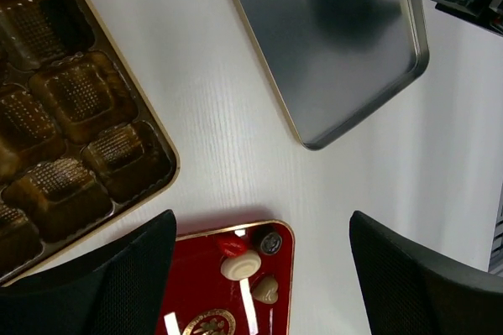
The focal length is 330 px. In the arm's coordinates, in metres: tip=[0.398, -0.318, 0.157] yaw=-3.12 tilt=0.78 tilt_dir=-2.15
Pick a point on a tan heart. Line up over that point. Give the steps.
Tan heart: at (265, 290)
Going straight down, the gripper lands at: (180, 163)
Error right in the image ≈ 0.076 m
Error up in the image ≈ -0.139 m
Image right, in the arm's axes = (cos(yaw), sin(yaw)) = (cos(-3.12), sin(-3.12)) = (-1.000, -0.022)
Image up, in the arm's axes = (-sin(yaw), cos(yaw)) = (0.022, -1.000)
Move = error right × image right + error up × image up = 0.076 × (-1.000, -0.022) + (-0.139) × (0.022, -1.000) = (-0.079, 0.137) m
New position = tip + move = (0.398, -0.318) + (-0.079, 0.137) = (0.319, -0.181) m
Length of the move = √((-0.079)² + 0.137²) = 0.158 m
Lined up before the move (within 0.02 m)? 0.158 ≥ 0.02, so no
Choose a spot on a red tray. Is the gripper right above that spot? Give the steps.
Red tray: at (202, 300)
Going straight down, the gripper lands at: (180, 163)
Error right in the image ≈ 0.014 m
Error up in the image ≈ -0.134 m
Image right, in the arm's axes = (cos(yaw), sin(yaw)) = (cos(-3.12), sin(-3.12)) = (-1.000, -0.022)
Image up, in the arm's axes = (-sin(yaw), cos(yaw)) = (0.022, -1.000)
Move = error right × image right + error up × image up = 0.014 × (-1.000, -0.022) + (-0.134) × (0.022, -1.000) = (-0.017, 0.134) m
New position = tip + move = (0.398, -0.318) + (-0.017, 0.134) = (0.381, -0.184) m
Length of the move = √((-0.017)² + 0.134²) = 0.135 m
Lined up (within 0.02 m)? 0.135 ≥ 0.02, so no
